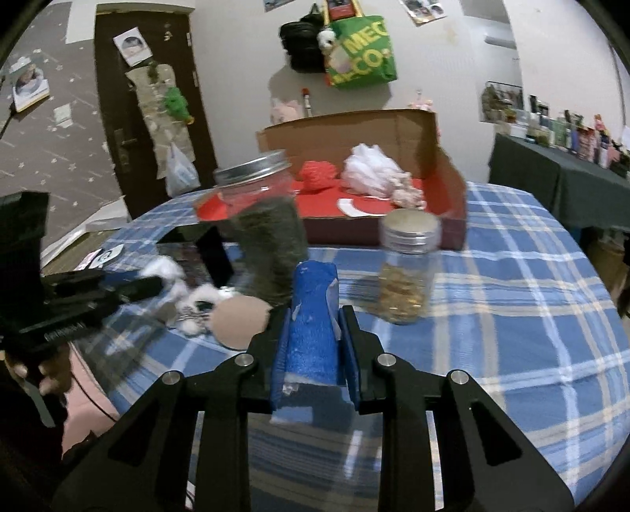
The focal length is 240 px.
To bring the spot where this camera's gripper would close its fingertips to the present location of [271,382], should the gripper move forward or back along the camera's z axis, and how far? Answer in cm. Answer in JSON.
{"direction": "back", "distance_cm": 6.3}

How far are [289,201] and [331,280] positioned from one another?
2.98 inches

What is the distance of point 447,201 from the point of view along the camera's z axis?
0.898ft

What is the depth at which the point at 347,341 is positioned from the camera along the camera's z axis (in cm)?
8.7

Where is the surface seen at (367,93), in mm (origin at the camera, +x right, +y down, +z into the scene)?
(291, -832, 1071)

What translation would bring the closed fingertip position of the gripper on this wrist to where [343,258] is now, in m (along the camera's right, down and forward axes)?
(0.031, -0.029, 0.128)

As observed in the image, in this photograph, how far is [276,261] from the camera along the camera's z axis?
0.612ft

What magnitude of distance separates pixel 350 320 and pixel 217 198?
13.29 inches

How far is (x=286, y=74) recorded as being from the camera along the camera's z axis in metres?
1.14

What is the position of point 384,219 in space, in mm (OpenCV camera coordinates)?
(48, -21, 156)

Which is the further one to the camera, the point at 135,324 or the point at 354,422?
the point at 135,324

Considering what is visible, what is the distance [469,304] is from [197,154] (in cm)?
173.4

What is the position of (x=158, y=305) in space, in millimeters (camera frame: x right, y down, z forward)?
(-169, 59, 224)

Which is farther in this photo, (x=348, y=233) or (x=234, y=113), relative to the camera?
(x=234, y=113)

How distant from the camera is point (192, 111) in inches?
51.94

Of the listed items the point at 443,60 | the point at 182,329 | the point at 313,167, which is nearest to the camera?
the point at 182,329

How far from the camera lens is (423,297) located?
16.7cm

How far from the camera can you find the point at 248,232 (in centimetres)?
17.4

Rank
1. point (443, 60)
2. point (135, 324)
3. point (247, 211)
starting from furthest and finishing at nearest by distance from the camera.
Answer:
point (443, 60) → point (135, 324) → point (247, 211)

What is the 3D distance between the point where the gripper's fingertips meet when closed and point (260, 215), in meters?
0.08

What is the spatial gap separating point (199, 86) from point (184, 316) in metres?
1.82

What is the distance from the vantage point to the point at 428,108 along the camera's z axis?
0.95 meters

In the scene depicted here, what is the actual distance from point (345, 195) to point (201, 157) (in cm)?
148.4

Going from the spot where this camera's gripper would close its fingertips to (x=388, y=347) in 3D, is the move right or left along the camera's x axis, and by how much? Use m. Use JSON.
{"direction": "right", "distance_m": 0.053}

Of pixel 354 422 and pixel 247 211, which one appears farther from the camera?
pixel 247 211

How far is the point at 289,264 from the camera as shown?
19.2 centimetres

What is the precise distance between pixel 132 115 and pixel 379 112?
1.34 m
